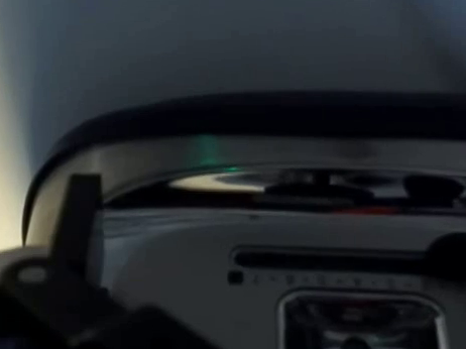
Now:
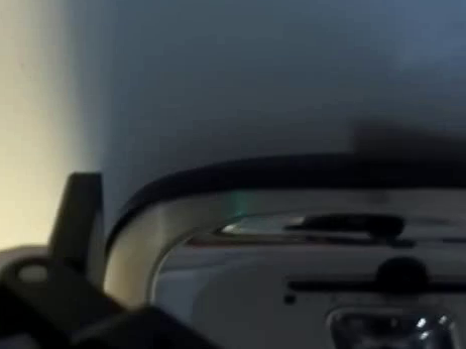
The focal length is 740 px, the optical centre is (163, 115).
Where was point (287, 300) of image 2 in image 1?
[230, 273]
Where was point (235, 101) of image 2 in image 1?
[183, 24]
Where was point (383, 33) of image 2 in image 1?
out of view
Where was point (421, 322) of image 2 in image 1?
[395, 307]
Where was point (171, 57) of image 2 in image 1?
out of view
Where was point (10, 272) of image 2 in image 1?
on the gripper
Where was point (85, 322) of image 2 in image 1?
on the gripper
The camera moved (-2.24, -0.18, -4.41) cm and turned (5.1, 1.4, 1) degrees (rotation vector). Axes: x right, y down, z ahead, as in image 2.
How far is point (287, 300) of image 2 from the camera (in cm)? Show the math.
Match in image 1: (230, 273)
Lens distortion: small
Corrected for the turn = (230, 273) rotated by (-5.1, -1.4, -1) degrees = (217, 342)
Parallax in x = 217 − 287 = -70 px
Pixels from centre = 217 − 163 = 54 px
Depth = (focal length × move right − pixels from centre × move ahead) ÷ parallax = (740 × (-2.24) − 54 × (-4.41)) ÷ (-70) = (-1657.6 − (-238.14)) ÷ (-70) = -1419.46 ÷ (-70) = 20.3 cm
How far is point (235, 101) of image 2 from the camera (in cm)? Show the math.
Match in image 1: (183, 24)
Lens distortion: small
Corrected for the turn = (183, 24) rotated by (-5.1, -1.4, -1) degrees = (164, 90)
Parallax in x = 164 − 235 = -71 px
Pixels from centre = 164 − 163 = 1 px
Depth = (focal length × move right − pixels from centre × move ahead) ÷ parallax = (740 × (-2.24) − 1 × (-4.41)) ÷ (-71) = (-1657.6 − (-4.41)) ÷ (-71) = -1653.19 ÷ (-71) = 23.3 cm
